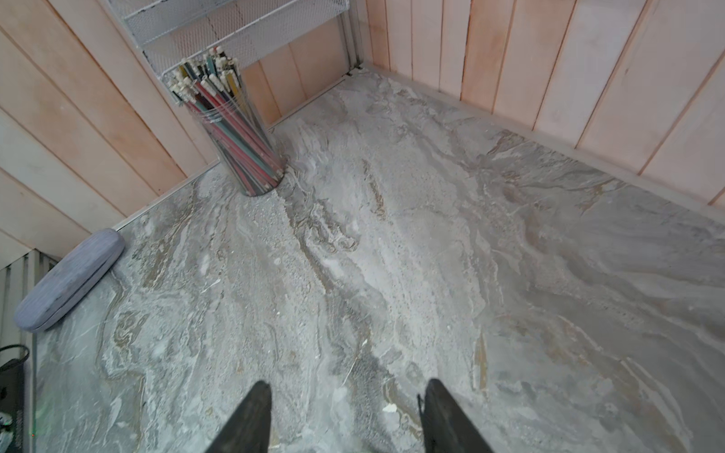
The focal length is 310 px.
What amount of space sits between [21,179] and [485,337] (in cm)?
71.0

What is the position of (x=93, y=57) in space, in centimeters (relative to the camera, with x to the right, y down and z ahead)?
(-41.5, -24.4, 44.2)

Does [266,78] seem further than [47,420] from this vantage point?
Yes

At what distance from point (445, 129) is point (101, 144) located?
587mm

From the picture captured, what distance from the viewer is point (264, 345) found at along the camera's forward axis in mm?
344

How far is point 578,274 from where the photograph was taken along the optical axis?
0.33m

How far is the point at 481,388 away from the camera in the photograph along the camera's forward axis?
0.943 ft

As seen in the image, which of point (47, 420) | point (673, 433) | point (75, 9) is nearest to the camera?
point (673, 433)

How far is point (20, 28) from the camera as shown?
380 millimetres

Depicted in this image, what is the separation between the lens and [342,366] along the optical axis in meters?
0.32

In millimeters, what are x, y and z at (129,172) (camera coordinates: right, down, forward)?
(-445, -96, 553)

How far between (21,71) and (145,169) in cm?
20.6

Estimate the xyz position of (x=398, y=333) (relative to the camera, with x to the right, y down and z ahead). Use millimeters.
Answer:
(36, 106, 327)

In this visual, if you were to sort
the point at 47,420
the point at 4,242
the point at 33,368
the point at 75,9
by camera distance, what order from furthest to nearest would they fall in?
the point at 4,242 > the point at 75,9 > the point at 33,368 > the point at 47,420

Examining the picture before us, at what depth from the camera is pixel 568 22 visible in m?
0.38

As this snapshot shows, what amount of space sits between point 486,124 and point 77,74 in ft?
2.08

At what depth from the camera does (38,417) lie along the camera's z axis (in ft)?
1.11

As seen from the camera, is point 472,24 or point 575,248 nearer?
point 575,248

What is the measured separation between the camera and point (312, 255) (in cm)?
40.3

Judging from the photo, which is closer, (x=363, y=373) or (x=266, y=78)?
(x=363, y=373)

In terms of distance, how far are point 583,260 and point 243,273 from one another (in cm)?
40.2

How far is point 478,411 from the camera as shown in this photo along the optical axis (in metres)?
0.28

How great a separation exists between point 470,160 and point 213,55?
1.232ft
